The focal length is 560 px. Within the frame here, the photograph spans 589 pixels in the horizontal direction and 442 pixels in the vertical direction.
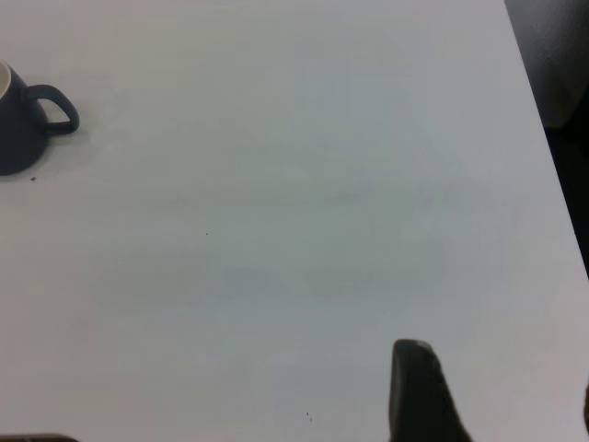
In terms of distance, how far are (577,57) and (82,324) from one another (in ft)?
3.119

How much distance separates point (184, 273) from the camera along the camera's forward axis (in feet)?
1.681

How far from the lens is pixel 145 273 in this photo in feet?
1.683

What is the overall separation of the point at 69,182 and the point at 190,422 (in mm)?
268

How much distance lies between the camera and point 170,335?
48.5 centimetres

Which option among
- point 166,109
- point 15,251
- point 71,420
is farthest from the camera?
point 166,109

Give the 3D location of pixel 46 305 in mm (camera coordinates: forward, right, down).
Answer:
(500, -215, 70)

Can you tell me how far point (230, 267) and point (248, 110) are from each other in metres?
0.184

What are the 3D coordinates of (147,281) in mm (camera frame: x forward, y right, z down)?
(509, -128, 50)

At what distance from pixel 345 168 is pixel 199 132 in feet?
0.520

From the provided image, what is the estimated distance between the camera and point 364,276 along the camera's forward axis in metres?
0.508

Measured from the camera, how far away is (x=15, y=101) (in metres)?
0.513

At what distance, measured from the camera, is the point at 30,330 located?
48.9cm

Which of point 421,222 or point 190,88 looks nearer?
point 421,222

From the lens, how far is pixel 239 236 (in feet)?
1.737

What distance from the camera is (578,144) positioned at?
76.8cm

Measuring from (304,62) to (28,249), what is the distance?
1.142ft

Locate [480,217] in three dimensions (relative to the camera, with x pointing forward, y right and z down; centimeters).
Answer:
(53.4, 18.2, -0.8)

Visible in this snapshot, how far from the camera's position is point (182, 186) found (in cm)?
55.7

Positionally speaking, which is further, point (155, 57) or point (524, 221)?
point (155, 57)

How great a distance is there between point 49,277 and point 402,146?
36.3 cm

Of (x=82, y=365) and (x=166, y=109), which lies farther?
(x=166, y=109)

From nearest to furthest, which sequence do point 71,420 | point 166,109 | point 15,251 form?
point 71,420, point 15,251, point 166,109
